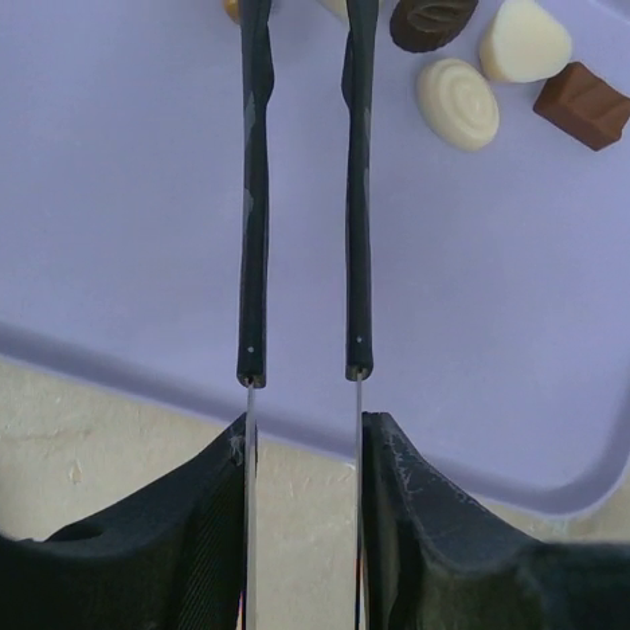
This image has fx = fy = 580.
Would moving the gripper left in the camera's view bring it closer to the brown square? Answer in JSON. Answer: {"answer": "no"}
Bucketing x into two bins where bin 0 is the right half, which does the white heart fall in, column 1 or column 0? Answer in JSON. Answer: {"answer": "column 0"}
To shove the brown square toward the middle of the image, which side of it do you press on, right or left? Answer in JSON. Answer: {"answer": "right"}
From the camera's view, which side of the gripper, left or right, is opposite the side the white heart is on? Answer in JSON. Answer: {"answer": "left"}
